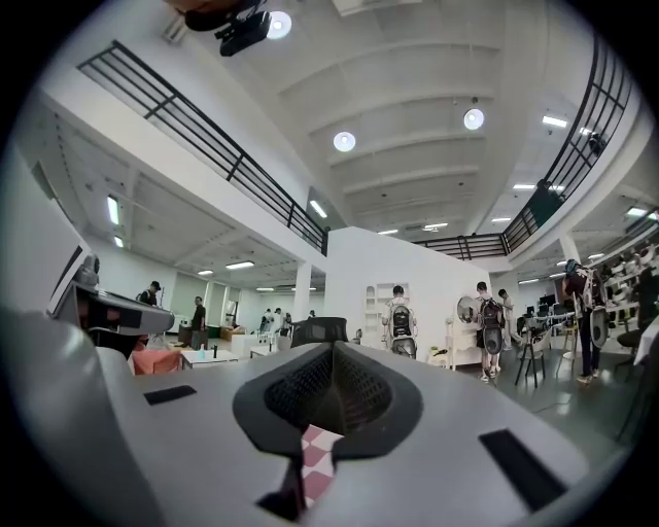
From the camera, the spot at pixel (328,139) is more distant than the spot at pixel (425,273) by 95 centimeters.
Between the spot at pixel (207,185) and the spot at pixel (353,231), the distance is 363 centimeters.
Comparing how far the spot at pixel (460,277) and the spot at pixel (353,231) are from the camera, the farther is the spot at pixel (353,231).
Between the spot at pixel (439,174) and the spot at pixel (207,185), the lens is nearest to the spot at pixel (207,185).
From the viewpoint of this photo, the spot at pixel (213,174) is 166 centimeters away.
